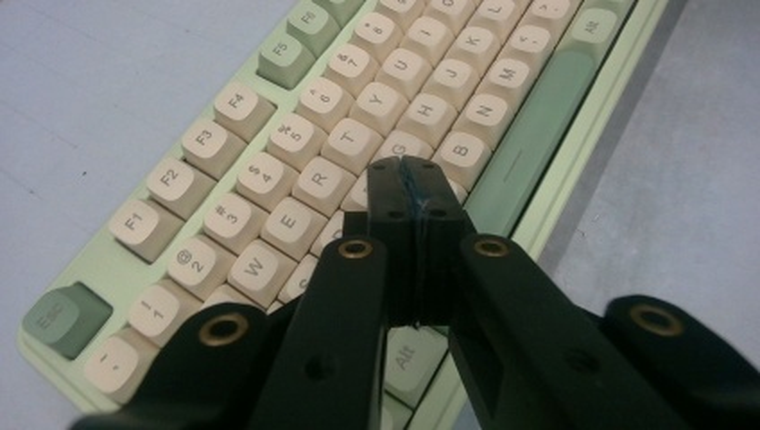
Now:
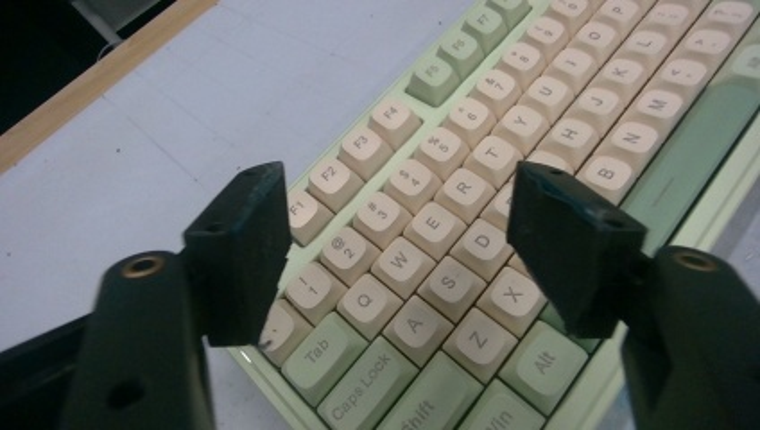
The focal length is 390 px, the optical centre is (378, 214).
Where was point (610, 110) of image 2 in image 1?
[463, 82]
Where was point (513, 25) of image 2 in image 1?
out of view
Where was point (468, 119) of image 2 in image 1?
[321, 101]
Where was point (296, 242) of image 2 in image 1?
[141, 259]
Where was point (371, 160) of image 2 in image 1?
[219, 156]
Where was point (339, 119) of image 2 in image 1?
[199, 106]
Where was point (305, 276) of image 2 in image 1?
[148, 300]
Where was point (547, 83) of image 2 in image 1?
[402, 56]
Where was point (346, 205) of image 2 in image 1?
[197, 209]
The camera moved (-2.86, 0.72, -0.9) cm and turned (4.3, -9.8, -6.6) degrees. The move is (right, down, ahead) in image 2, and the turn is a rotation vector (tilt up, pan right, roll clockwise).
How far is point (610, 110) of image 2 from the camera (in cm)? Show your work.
Same point in image 1: (463, 82)
Lens distortion: small
Without the rotation = (463, 82) rotated by (-4.3, 9.8, 6.6) degrees = (547, 122)
Parallax in x = 547 - 610 = -63 px
Pixels from centre = 547 - 378 = 169 px
Depth = (focal length * move right - pixels from centre * move ahead) / parallax = (390 * (-2.86) - 169 * (-0.9)) / (-63) = (-1115.4 - (-152.1)) / (-63) = -963.3 / (-63) = 15.3 cm
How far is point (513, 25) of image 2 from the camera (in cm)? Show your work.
Same point in image 1: out of view, so can't triangulate
Estimated depth ~ 18.6 cm
